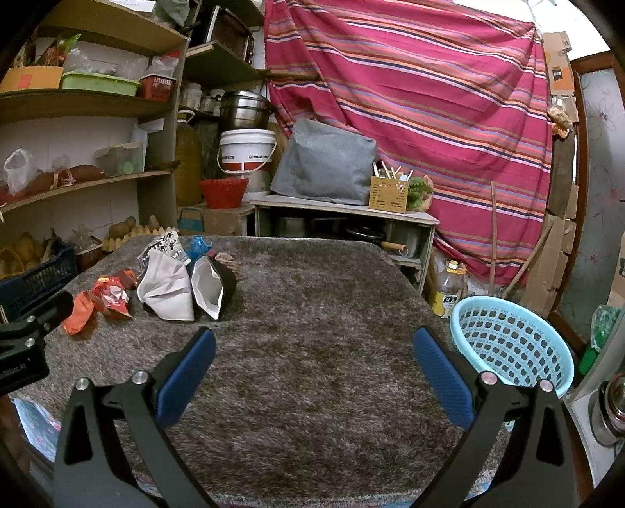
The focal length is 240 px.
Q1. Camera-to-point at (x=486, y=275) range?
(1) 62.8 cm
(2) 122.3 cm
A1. (2) 122.3 cm

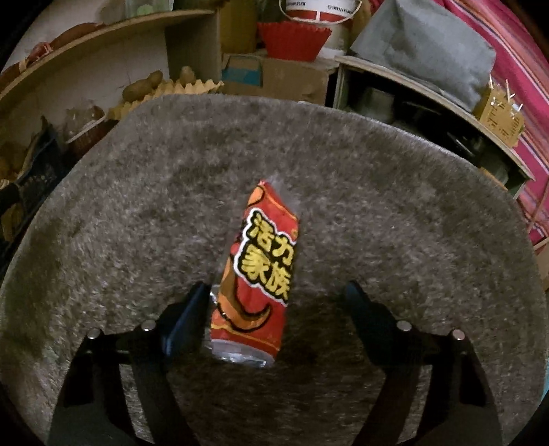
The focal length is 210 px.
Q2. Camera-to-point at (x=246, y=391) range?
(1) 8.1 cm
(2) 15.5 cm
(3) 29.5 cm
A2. (1) 8.1 cm

